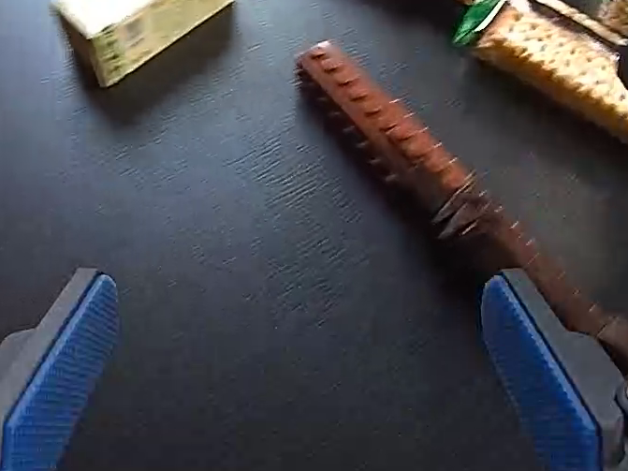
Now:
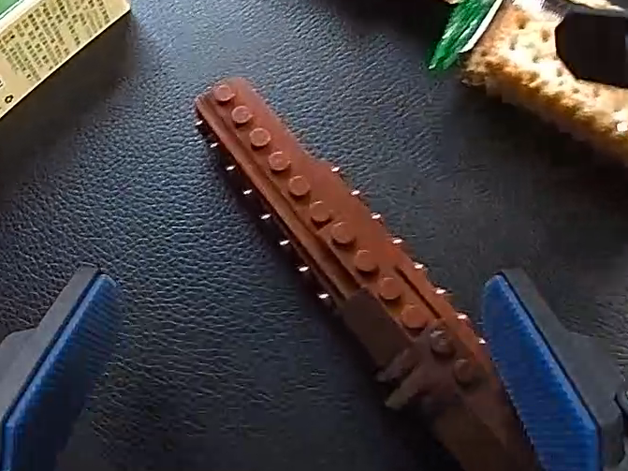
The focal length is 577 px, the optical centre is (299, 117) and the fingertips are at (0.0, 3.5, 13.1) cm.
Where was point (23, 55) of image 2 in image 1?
[163, 20]
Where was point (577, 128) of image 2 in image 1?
[555, 86]
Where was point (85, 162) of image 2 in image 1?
[215, 98]
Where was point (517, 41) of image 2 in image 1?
[513, 28]
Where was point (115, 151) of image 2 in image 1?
[237, 91]
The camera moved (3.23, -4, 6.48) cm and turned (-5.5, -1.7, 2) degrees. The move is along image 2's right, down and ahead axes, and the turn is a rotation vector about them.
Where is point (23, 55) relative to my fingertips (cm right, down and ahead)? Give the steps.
In image 1: (163, 20)
Lens distortion: too large to triangulate
Depth ≈ 15.5 cm
Right of the camera ≈ -8.1 cm
Down from the camera ≈ -1.8 cm
Offset = (right, down, depth) − fingertips = (-8.1, -1.8, 15.5) − (0.0, 3.5, 13.1) = (-8.1, -5.3, 2.4) cm
Between the fingers? no
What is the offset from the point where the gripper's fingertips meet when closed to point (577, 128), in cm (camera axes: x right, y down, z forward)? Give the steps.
In image 1: (555, 86)
Lens distortion: significant, but it mostly cancels in the depth
With the camera's turn undone = (555, 86) rotated by (5.5, 1.7, -2) degrees = (576, 20)
Shift in y = 20 − 128 = -108 px
Pixels from centre = 20 − 117 = -97 px
Depth = (focal length × move down − pixels from centre × move ahead) / shift = (577 × (-4) − (-97) × 6.48) / (-108) = (-2308 − (-628.56)) / (-108) = -1679.44 / (-108) = 15.6 cm
Right of the camera ≈ 8.2 cm
Down from the camera ≈ 0.3 cm
Offset = (right, down, depth) − fingertips = (8.2, 0.3, 15.6) − (0.0, 3.5, 13.1) = (8.2, -3.2, 2.5) cm
Between the fingers? no
